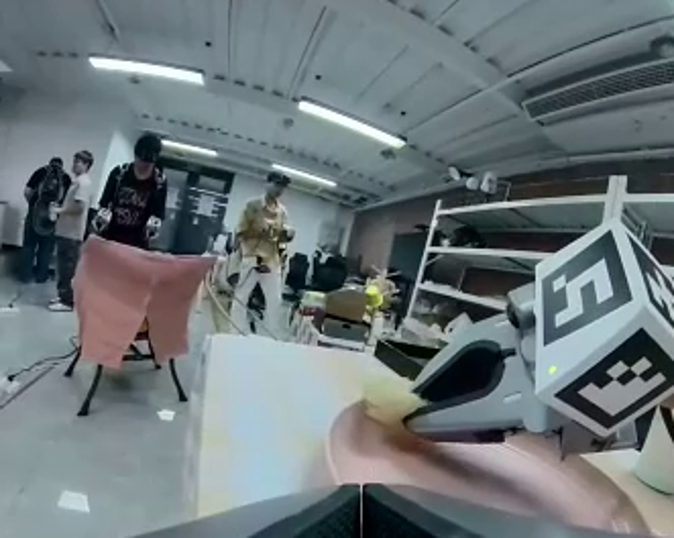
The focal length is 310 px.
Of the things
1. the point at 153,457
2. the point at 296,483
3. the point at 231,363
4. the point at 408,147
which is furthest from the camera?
the point at 408,147

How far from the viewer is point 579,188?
237.0cm

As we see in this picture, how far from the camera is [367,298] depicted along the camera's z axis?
1.26 metres

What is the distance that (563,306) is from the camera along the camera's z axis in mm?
136

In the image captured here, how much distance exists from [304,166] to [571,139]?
13.692 ft

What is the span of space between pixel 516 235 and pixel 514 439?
3186 millimetres

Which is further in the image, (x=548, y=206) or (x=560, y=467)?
(x=548, y=206)

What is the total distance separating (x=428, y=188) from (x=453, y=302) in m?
2.12

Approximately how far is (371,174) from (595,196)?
4219 mm

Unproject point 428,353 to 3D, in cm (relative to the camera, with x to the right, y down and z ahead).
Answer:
(19.4, 17.5, 61.0)

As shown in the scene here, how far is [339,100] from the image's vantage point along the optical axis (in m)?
3.58

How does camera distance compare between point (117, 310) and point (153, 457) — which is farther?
point (117, 310)

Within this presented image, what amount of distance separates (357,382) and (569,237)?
2828 millimetres

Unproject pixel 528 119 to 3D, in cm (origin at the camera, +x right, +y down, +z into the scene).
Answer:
(159.2, -135.5, 232.7)

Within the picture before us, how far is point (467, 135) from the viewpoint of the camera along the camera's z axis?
11.194ft

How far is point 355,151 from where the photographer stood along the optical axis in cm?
487.5

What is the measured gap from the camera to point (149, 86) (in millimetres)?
3829

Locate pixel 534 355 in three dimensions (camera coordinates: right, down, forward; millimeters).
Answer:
(115, 47, 153)

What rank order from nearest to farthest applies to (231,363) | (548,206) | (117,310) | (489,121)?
(231,363) < (117,310) < (548,206) < (489,121)

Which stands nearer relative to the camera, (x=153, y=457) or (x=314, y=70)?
(x=153, y=457)

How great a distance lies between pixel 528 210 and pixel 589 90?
3.406 feet

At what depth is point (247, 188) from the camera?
18.223 ft

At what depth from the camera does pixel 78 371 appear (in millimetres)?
1524
